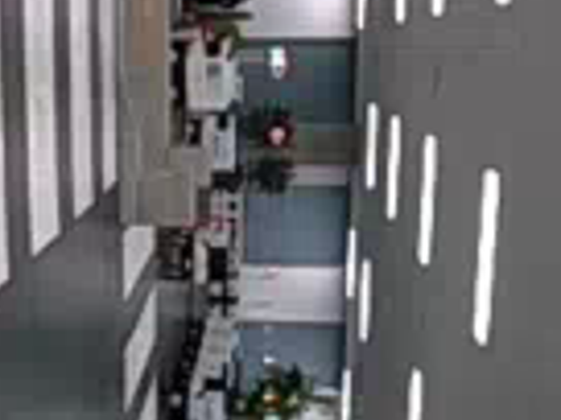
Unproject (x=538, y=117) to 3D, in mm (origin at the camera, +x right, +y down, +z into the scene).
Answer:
(1506, -554, 5688)

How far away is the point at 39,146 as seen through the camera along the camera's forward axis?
4.186 meters

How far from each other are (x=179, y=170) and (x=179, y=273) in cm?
380.3

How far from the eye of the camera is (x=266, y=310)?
39.974ft

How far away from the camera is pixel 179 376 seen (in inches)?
421.17

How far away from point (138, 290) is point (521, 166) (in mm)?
3340

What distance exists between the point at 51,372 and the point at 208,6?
21.458 ft

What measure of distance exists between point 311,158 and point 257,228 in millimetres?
1162

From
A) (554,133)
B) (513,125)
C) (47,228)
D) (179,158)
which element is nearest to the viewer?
(47,228)

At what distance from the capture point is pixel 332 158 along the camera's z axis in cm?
1198.7

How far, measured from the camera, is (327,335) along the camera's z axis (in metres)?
12.107

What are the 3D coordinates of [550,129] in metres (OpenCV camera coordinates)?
(1.509, -0.459, 5.446)

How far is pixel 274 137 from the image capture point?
39.465 feet

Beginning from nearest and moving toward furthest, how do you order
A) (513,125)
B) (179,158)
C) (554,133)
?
(554,133), (513,125), (179,158)

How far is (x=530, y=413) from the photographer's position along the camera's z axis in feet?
18.210

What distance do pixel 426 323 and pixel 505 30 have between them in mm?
3218

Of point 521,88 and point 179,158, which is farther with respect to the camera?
point 179,158

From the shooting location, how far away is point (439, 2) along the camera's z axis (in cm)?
871.0

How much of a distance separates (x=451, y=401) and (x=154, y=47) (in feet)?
12.511

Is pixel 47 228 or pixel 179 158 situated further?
pixel 179 158

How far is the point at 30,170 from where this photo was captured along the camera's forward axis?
4.023 meters

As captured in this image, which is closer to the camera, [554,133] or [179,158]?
[554,133]

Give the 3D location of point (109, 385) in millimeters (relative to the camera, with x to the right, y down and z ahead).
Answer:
(-1237, 1262, 6308)
